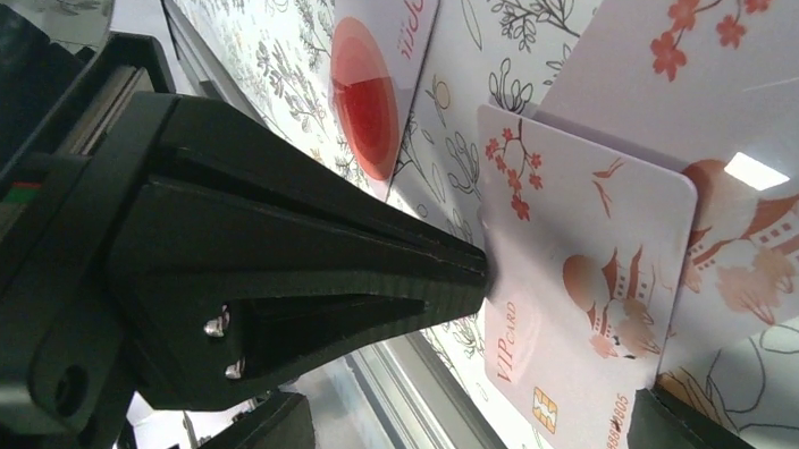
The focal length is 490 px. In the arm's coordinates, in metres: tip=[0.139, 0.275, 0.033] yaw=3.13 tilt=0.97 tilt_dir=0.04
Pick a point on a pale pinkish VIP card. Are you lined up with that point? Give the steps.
Pale pinkish VIP card: at (586, 210)
Where the gripper would land, going straight down: (581, 360)
Gap right in the picture ~ -0.002 m
Gap up in the picture ~ 0.036 m
Picture right, in the arm's axes = (cos(yaw), sin(yaw)) = (cos(3.13), sin(3.13)) = (-1.000, 0.012)
Picture up, in the arm's axes = (-sin(yaw), cos(yaw)) = (-0.012, -1.000)
Move = gap right * picture right + gap up * picture up = -0.002 * (-1.000, 0.012) + 0.036 * (-0.012, -1.000) = (0.002, -0.036) m
New position = tip + move = (0.139, 0.275) + (0.002, -0.036) = (0.141, 0.239) m
Length of the move = sqrt(0.002**2 + (-0.036)**2) = 0.036 m
Lined up (within 0.02 m)? 0.036 >= 0.02, so no
